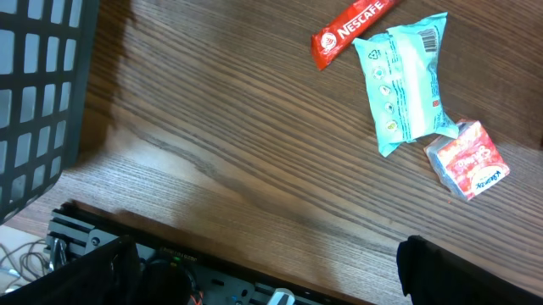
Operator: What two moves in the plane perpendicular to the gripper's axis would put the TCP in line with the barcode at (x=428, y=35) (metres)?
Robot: Move the gripper 0.141 m right and 0.059 m up.
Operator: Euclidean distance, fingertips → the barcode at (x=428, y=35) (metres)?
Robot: Estimated at 0.248 m.
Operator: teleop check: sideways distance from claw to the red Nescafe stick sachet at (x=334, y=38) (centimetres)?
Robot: About 6.1 cm right, I think.
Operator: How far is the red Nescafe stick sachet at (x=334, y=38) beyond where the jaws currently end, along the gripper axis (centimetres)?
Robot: Close to 21.7 cm.
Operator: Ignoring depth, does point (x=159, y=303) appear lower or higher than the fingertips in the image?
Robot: In the image, point (x=159, y=303) appears lower than the fingertips.
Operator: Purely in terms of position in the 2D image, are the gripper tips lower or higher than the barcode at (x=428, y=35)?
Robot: The gripper tips are lower in the 2D image.
